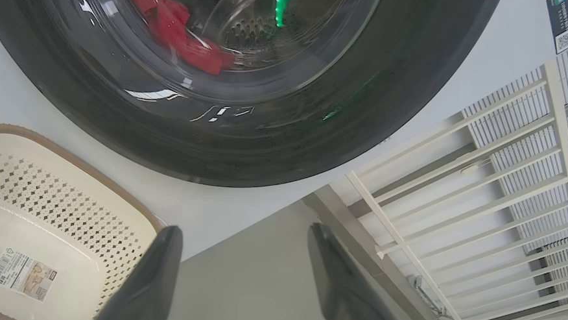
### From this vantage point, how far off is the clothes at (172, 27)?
39.3 cm

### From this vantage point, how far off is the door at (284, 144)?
36.8 cm

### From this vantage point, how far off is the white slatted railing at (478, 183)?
151.0 cm

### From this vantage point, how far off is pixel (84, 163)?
41.7 cm

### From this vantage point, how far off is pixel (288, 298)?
90.1 cm

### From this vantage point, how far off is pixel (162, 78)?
35.5 cm

